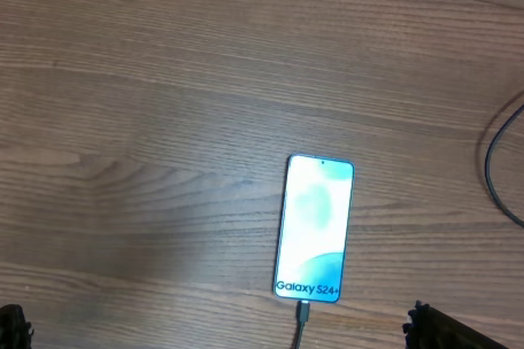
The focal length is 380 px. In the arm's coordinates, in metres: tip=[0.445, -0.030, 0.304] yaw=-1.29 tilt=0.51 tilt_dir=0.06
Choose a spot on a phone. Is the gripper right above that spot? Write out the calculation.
Phone: pixel (318, 183)
Going straight down, the gripper lands at: (171, 239)
Error right in the picture ≈ 0.160 m
Error up in the picture ≈ 0.062 m
Picture right, in the arm's axes = (cos(yaw), sin(yaw)) = (cos(-1.29), sin(-1.29)) = (0.277, -0.961)
Picture up, in the arm's axes = (-sin(yaw), cos(yaw)) = (0.961, 0.277)
Move = error right * picture right + error up * picture up = 0.160 * (0.277, -0.961) + 0.062 * (0.961, 0.277) = (0.104, -0.137) m
Target = tip + move = (0.445, -0.030) + (0.104, -0.137) = (0.549, -0.167) m
Distance to move = sqrt(0.104^2 + (-0.137)^2) = 0.172 m
Lined up (within 0.02 m)? 0.172 >= 0.02, so no
